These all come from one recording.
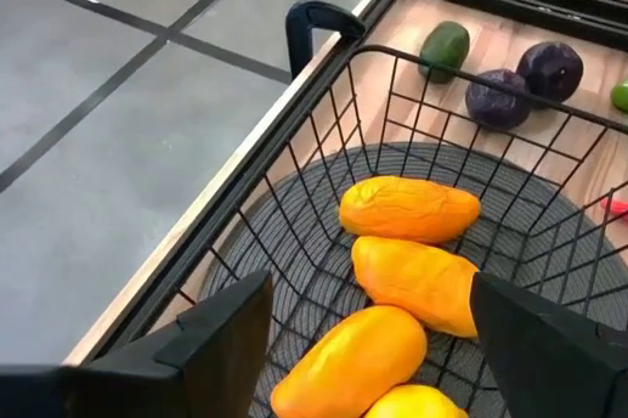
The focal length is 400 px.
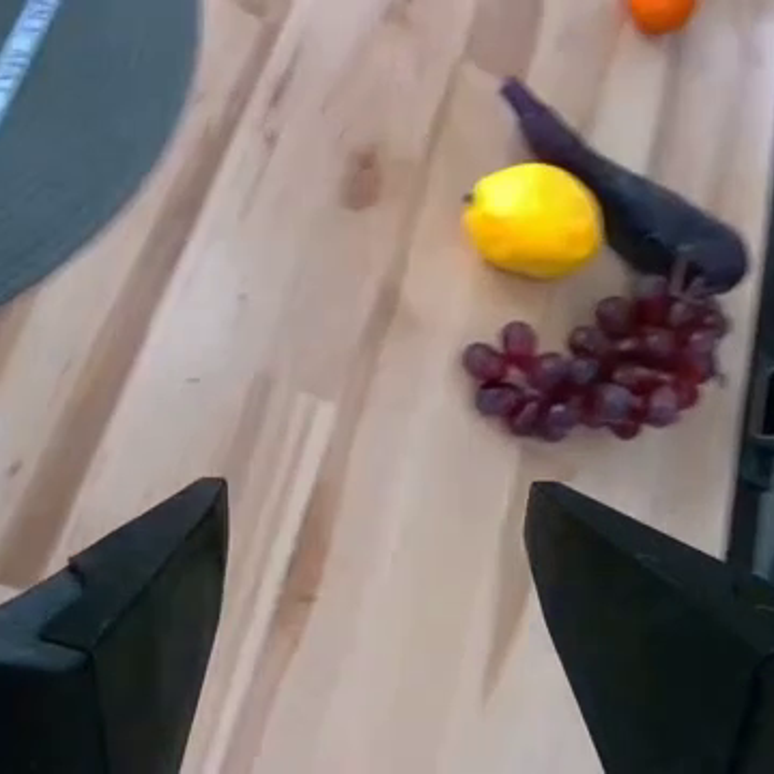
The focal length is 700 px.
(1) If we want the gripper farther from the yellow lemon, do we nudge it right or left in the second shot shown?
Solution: left
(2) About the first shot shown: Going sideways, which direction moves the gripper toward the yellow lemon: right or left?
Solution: right
